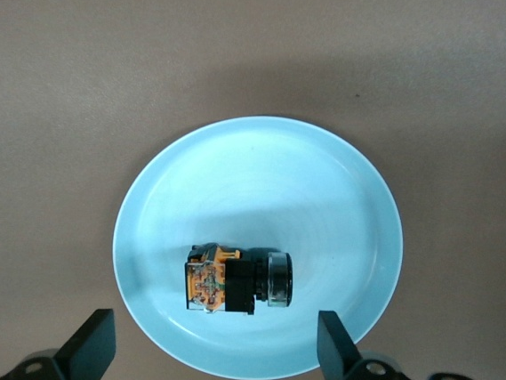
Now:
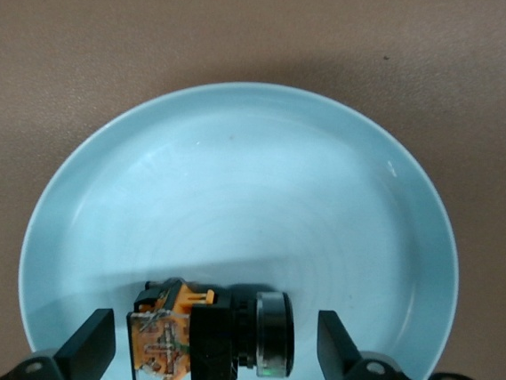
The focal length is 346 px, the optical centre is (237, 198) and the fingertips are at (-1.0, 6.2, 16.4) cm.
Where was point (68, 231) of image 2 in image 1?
[141, 211]
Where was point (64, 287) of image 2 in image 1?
[137, 249]
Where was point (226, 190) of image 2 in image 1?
[248, 183]
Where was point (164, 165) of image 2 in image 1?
[207, 167]
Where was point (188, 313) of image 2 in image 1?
[224, 263]
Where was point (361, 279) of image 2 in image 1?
[340, 244]
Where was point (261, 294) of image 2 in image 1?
[271, 253]
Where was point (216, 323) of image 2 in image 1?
[242, 270]
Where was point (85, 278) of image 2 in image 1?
[151, 243]
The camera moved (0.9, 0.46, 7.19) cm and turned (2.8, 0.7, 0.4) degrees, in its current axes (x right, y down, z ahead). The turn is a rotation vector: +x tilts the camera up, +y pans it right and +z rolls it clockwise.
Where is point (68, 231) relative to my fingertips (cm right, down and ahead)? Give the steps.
In image 1: (141, 211)
Lens distortion: small
Corrected for the turn = (141, 211) rotated by (-2.8, -0.7, -0.4) degrees = (136, 229)
Parallax in x = 136 - 68 = 68 px
Pixels from centre = 136 - 237 = -101 px
Depth = (focal length * move right - pixels from centre * move ahead) / parallax = (346 * 0.9 - (-101) * 7.19) / 68 = (311.4 - (-726.19)) / 68 = 1037.59 / 68 = 15.3 cm
Right of the camera = (x - centre x) * depth / focal length = (68 - 237) * 15.3 / 346 = -7.5 cm
Down from the camera = (y - centre y) * depth / focal length = (231 - 198) * 15.3 / 346 = 1.5 cm
From the fingertips = (right, down, depth) - fingertips = (-7.5, 1.5, 15.3) - (-1.0, 6.2, 16.4) = (-6.5, -4.7, -1.1) cm
Between the fingers? no
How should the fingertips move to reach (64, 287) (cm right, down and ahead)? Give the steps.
In image 1: (137, 249)
Lens distortion: small
Corrected for the turn = (137, 249) rotated by (-2.8, -0.7, -0.4) degrees = (132, 267)
Parallax in x = 132 - 64 = 68 px
Pixels from centre = 132 - 237 = -105 px
Depth = (focal length * move right - pixels from centre * move ahead) / parallax = (346 * 0.9 - (-105) * 7.19) / 68 = (311.4 - (-754.95)) / 68 = 1066.35 / 68 = 15.7 cm
Right of the camera = (x - centre x) * depth / focal length = (64 - 237) * 15.7 / 346 = -7.8 cm
Down from the camera = (y - centre y) * depth / focal length = (287 - 198) * 15.7 / 346 = 4.0 cm
From the fingertips = (right, down, depth) - fingertips = (-7.8, 4.0, 15.7) - (-1.0, 6.2, 16.4) = (-6.8, -2.2, -0.7) cm
Between the fingers? no
